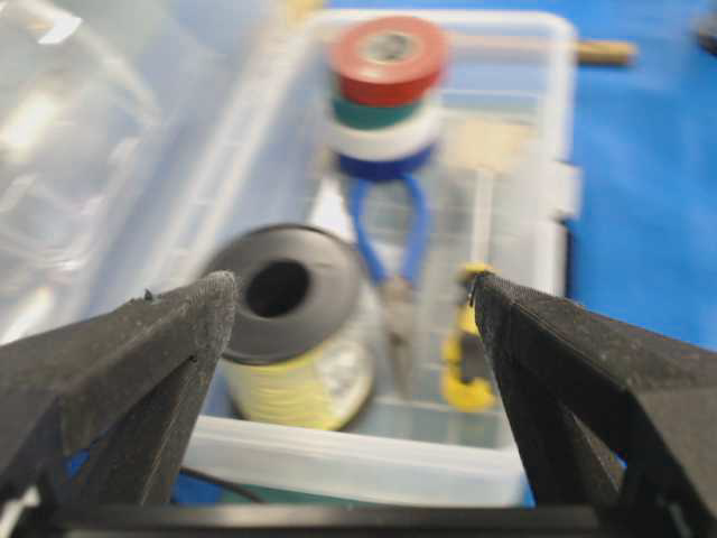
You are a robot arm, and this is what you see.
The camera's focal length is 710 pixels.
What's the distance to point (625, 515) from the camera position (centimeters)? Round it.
9
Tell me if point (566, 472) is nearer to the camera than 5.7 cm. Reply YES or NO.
NO
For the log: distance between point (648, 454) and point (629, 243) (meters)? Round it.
0.37
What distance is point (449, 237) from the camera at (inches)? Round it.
18
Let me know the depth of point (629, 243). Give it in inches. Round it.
17
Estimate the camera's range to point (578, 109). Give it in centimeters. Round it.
51
